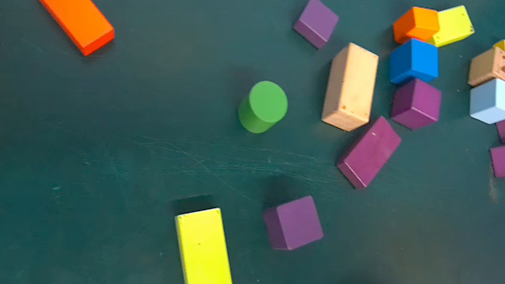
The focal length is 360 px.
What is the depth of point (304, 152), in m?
0.296
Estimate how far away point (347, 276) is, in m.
0.291
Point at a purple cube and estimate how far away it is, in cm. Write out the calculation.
Pixel: (418, 99)
Opposite edges: (413, 128), (420, 79)
Span in pixels = √((420 − 413)² + (128 − 79)²) = 49 px
Real span ≈ 4.2 cm
Distance from the camera = focal length × real span ÷ span in pixels = 360 × 4.2 ÷ 49 = 30.9 cm
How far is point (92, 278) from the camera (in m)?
0.228
